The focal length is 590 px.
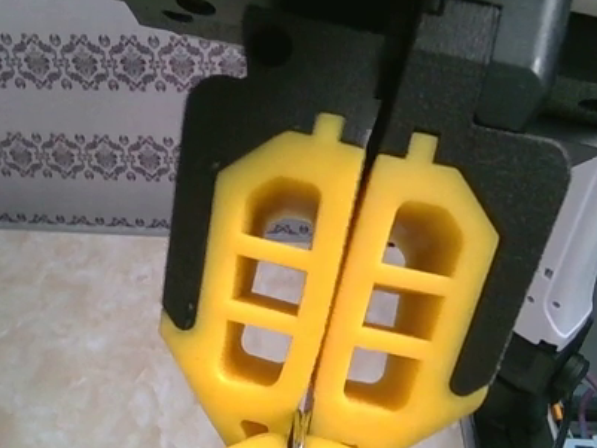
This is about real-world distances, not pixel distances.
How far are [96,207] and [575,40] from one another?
31.93 inches

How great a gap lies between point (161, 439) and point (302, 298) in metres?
0.498

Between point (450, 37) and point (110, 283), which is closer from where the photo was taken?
point (450, 37)

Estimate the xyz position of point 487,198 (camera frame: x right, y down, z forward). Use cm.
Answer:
(2.6, -0.3, 8.3)

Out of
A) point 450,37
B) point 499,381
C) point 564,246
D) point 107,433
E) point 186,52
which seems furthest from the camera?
point 186,52

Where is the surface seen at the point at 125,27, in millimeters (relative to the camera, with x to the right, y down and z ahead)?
(-199, -225, 678)

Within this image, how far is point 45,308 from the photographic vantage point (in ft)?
2.178

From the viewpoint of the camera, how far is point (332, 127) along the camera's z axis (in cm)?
8.3

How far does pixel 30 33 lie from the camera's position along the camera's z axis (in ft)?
2.257

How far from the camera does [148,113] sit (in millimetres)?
745

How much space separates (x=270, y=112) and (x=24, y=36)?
0.716 meters

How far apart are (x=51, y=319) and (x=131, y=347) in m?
0.108

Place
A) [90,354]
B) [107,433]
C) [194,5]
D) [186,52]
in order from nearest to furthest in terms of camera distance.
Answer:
[194,5], [107,433], [90,354], [186,52]

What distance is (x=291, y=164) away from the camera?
84mm

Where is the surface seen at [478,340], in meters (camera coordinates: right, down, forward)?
(0.027, 0.018, 0.088)

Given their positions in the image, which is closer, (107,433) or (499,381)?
(499,381)

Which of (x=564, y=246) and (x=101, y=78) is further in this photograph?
(x=101, y=78)

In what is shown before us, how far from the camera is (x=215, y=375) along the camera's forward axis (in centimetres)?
9.4

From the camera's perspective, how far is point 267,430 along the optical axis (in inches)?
3.82

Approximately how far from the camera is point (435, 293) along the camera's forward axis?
0.286 feet

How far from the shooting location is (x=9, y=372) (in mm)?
590

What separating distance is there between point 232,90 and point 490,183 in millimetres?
38

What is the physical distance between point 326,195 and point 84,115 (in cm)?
73.6
